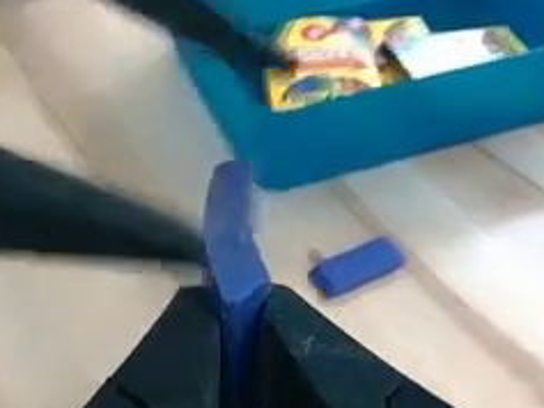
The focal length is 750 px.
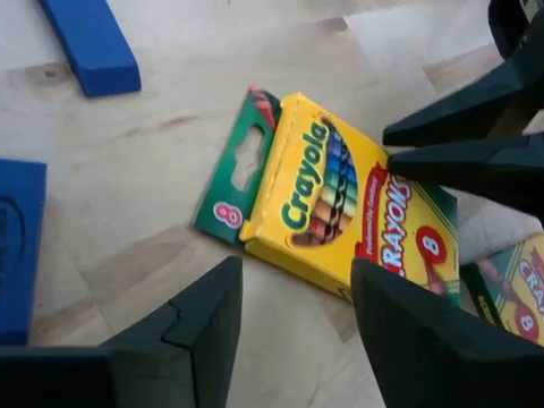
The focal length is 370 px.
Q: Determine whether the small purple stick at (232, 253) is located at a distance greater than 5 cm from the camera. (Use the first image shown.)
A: Yes
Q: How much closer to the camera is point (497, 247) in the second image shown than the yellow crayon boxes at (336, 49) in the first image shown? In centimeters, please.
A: 30.2
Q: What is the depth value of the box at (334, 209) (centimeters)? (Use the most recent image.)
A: 14.1
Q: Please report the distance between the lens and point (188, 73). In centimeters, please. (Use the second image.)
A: 14.1
